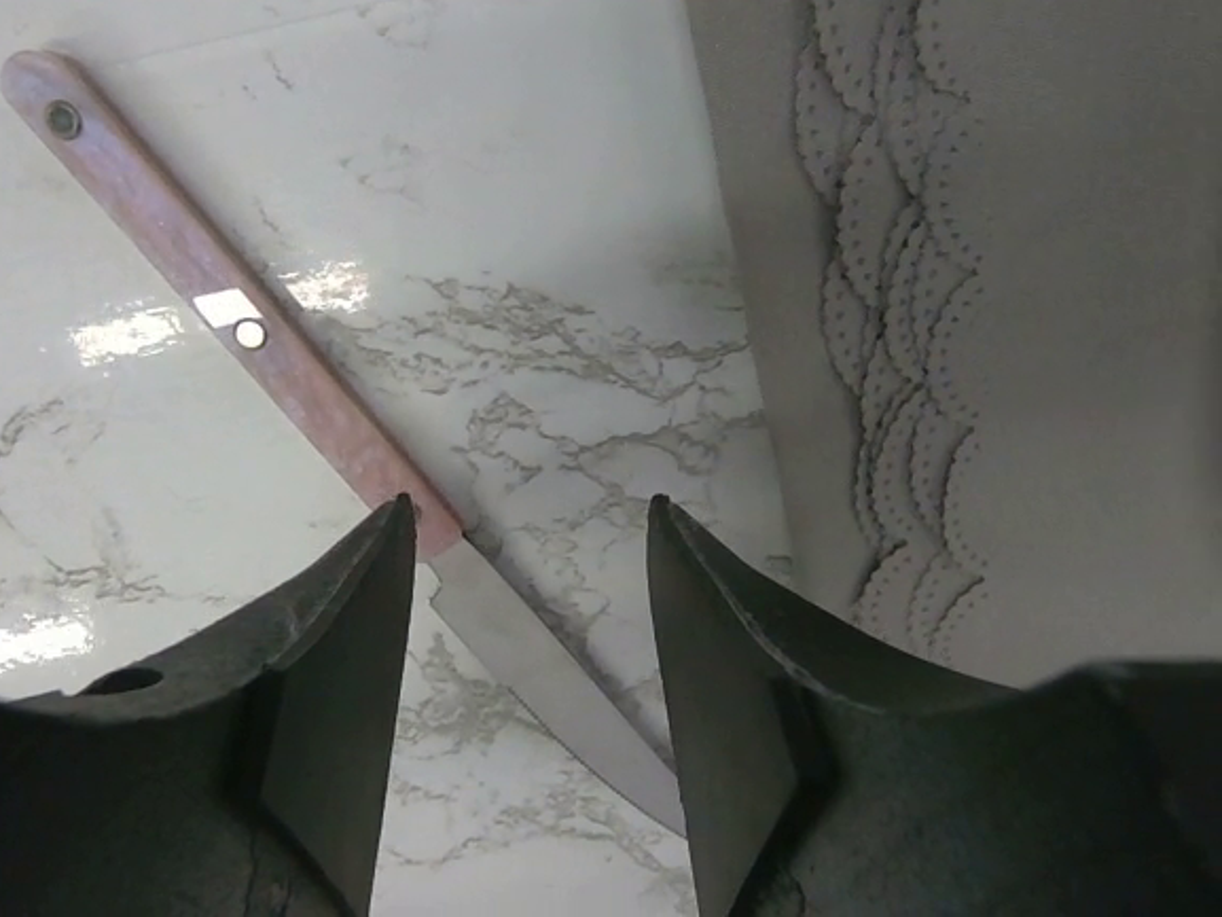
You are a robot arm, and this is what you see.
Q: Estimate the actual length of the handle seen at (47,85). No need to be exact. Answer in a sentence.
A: The actual length of the handle seen at (47,85) is close to 119 mm.
